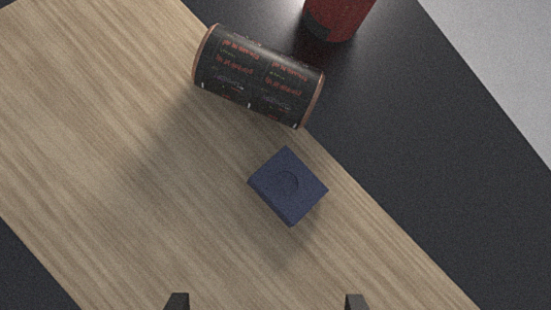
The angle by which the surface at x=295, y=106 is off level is 48°.
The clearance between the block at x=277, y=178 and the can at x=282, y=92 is 19 mm.
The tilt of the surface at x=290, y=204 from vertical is 90°.
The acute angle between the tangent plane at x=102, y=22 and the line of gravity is 90°.
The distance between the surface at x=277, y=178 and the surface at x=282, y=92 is 84 mm.
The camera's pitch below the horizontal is 70°.
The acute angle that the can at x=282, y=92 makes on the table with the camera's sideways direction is 21°.
